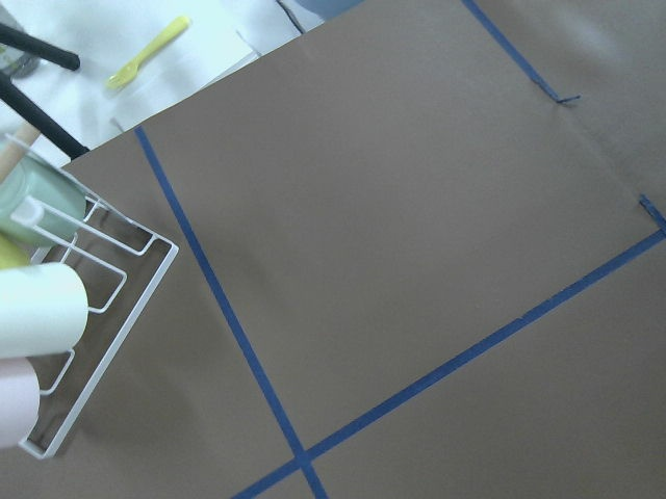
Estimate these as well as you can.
I want to know how far the point at (x=305, y=221) is from the point at (x=542, y=152). (Unit: millimetres) 249 millimetres
I want to know how far the point at (x=305, y=221) is from the camera. (Unit: millimetres) 487 millimetres
I'd like to know how much farther the point at (x=251, y=230) is than the point at (x=42, y=312) from where the camera is. (Unit: millimetres) 125 millimetres
In this picture, how far from the camera is the point at (x=20, y=349) in millimetres? 357 millimetres
How far away does the point at (x=536, y=124) sit from the point where this was shot in millimetres? 499 millimetres
